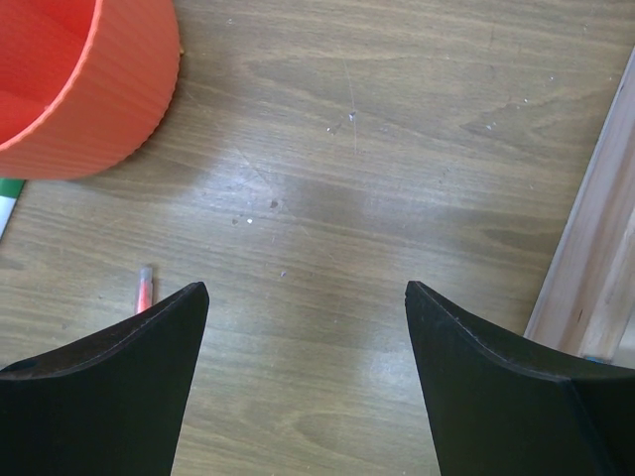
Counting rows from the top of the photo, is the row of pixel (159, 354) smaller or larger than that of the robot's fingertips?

larger

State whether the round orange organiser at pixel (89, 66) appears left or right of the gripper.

left

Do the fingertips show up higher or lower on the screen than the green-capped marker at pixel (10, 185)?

lower

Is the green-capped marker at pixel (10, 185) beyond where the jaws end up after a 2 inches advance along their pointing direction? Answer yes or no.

yes

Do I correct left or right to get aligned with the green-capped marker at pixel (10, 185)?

left

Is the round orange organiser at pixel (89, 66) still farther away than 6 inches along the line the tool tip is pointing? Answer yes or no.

no

